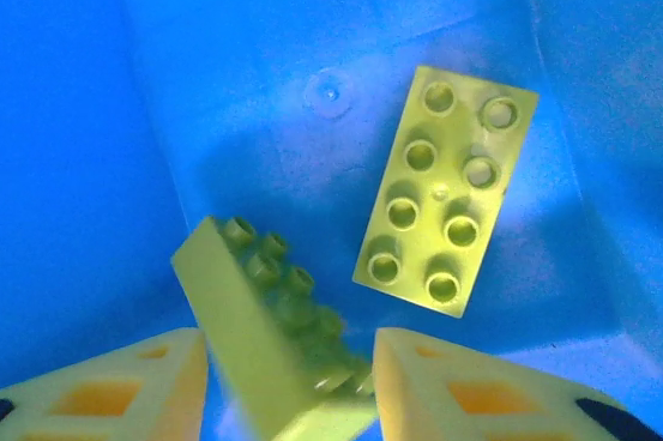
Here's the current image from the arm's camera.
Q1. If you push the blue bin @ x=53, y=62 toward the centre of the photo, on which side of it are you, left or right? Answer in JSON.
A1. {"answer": "left"}

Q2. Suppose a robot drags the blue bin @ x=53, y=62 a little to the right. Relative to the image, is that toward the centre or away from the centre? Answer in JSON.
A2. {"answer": "toward the centre"}

